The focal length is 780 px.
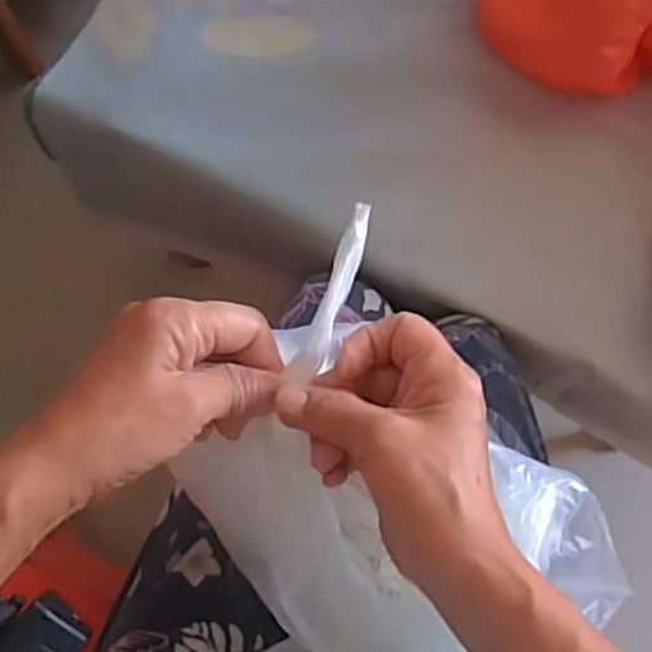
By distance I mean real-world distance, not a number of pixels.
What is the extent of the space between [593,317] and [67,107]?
44.7cm

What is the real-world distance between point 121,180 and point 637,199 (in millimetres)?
429

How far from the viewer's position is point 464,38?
0.669 meters

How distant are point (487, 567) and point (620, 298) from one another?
374mm

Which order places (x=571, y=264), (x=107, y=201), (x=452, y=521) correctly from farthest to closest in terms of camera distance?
(x=107, y=201) > (x=571, y=264) > (x=452, y=521)

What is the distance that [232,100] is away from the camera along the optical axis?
2.125 feet

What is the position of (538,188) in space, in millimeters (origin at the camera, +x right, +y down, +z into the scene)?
(171, -109, 639)

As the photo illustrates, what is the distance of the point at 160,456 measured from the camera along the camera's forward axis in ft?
1.074

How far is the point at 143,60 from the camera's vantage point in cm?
64.4

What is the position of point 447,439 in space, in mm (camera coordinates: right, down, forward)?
(50, 48, 322)

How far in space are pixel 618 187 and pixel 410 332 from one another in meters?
0.344

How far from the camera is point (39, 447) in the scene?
1.020 ft

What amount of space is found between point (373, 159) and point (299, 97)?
3.13 inches

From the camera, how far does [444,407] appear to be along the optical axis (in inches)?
13.00

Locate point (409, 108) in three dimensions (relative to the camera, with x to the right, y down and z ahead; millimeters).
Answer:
(68, -176, 655)

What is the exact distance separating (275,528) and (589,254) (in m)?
0.371

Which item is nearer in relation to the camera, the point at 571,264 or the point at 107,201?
the point at 571,264

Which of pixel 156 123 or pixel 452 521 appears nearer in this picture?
pixel 452 521

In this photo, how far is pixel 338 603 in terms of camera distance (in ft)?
1.299

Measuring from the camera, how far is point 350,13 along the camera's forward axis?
671 millimetres

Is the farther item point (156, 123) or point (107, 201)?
point (107, 201)

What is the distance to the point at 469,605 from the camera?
0.997ft

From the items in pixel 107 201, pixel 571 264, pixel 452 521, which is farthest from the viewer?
pixel 107 201
